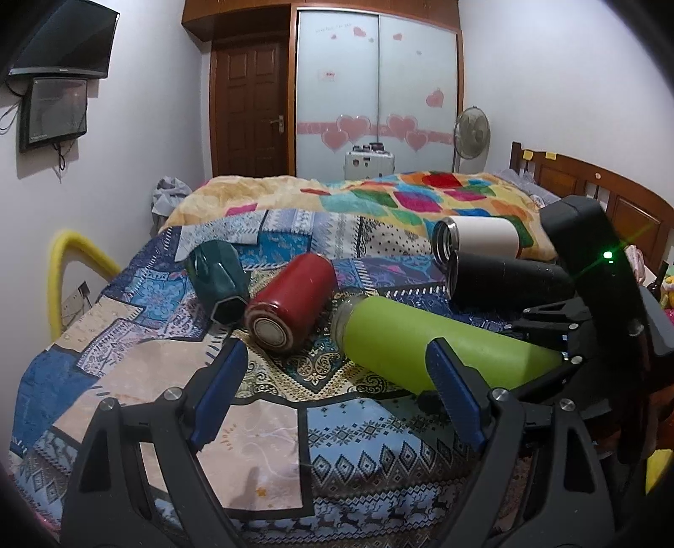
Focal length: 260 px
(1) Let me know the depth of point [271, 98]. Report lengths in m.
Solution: 2.18
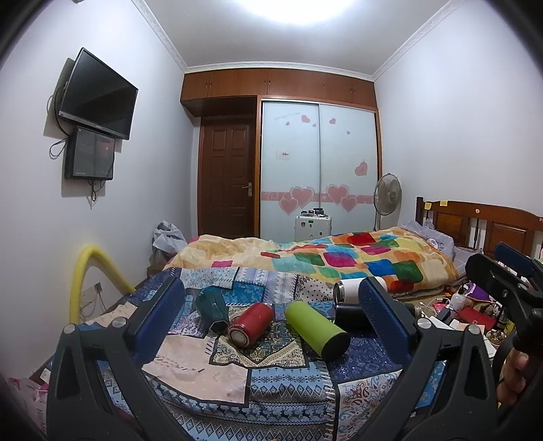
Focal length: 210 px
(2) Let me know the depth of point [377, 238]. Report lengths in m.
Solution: 1.25
